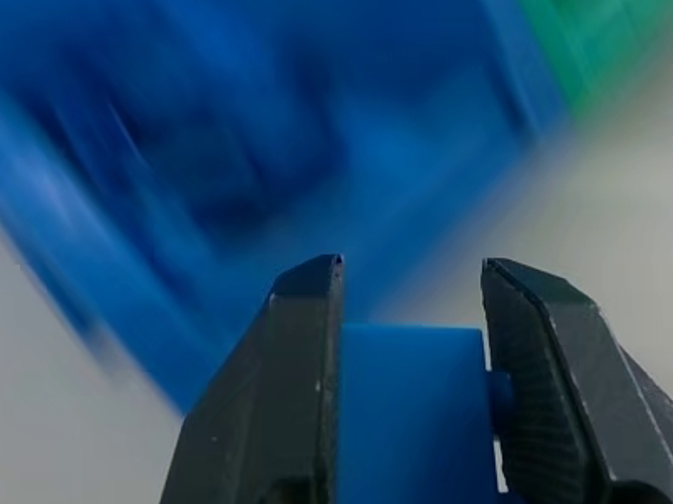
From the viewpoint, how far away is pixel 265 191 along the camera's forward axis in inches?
8.14

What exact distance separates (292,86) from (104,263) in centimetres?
11.8

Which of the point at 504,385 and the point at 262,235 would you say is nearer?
the point at 504,385

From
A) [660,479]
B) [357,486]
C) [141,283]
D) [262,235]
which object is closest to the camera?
[660,479]

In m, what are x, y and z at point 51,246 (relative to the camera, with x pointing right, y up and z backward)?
(-0.051, 0.001, -0.121)

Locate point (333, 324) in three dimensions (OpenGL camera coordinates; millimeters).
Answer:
(0, -8, -78)

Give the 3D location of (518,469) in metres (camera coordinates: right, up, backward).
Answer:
(0.022, -0.027, -0.080)

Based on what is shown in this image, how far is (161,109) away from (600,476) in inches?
7.78

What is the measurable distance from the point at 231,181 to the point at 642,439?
0.167 m

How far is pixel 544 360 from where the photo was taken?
71mm

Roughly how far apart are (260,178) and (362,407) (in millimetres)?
134

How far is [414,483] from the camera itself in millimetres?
79

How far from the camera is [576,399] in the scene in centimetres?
6.3

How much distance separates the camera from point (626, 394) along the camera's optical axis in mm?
64

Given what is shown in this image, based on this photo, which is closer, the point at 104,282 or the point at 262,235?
the point at 104,282

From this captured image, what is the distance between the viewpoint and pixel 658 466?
5.8 cm

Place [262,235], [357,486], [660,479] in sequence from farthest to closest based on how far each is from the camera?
[262,235]
[357,486]
[660,479]

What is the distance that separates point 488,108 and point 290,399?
0.122 metres

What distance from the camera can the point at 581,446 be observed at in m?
0.060

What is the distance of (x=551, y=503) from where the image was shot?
67mm

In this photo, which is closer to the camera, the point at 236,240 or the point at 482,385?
the point at 482,385

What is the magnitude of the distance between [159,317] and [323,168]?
10.5 centimetres

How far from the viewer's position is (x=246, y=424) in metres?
0.064
